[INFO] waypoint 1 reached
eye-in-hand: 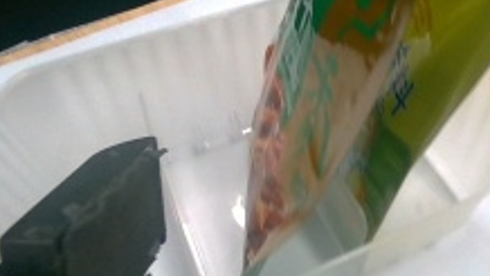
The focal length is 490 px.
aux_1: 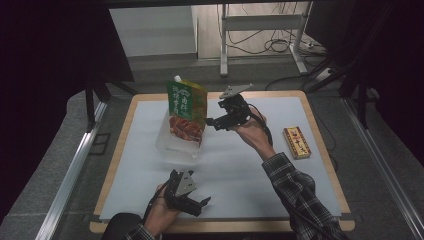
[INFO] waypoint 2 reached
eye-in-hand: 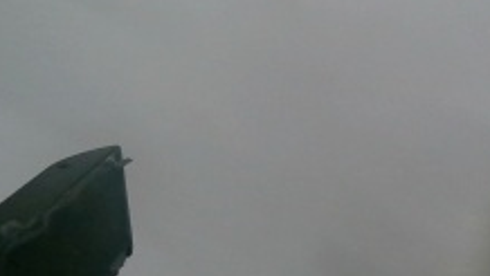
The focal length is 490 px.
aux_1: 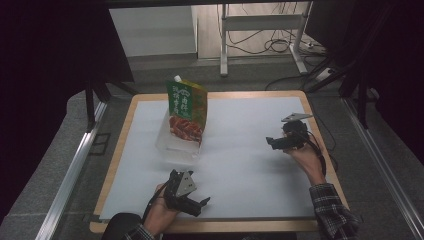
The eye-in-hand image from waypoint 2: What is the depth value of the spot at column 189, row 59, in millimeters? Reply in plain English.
Looks like 201 millimetres.
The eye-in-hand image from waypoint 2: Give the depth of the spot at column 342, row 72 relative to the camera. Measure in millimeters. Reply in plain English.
About 191 millimetres from the camera.
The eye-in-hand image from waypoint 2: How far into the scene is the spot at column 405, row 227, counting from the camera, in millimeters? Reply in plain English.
158 millimetres or so.
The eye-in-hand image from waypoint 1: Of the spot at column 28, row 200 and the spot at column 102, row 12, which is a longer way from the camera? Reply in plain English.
The more distant is the spot at column 102, row 12.
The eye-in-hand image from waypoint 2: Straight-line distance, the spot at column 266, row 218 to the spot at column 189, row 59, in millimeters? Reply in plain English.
About 74 millimetres apart.
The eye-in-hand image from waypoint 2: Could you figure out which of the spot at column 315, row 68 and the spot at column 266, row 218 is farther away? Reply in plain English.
Farther: the spot at column 315, row 68
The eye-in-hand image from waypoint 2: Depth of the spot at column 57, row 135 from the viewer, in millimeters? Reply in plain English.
The spot at column 57, row 135 sits about 189 millimetres away.
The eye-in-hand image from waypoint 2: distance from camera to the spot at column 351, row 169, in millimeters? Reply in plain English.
About 171 millimetres.
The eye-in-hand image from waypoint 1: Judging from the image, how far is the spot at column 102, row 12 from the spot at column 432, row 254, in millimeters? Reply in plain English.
The distance is about 1253 millimetres.
